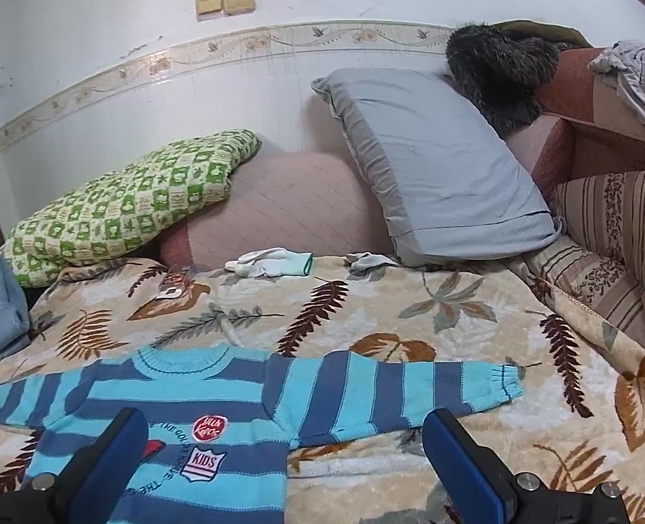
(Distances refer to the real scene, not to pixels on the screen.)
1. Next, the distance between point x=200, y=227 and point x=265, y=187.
~16.7 cm
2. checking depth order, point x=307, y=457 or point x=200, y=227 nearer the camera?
point x=307, y=457
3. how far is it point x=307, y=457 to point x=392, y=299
~33.0 cm
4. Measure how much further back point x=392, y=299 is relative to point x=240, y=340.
~9.6 cm
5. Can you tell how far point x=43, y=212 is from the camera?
~61.2 cm
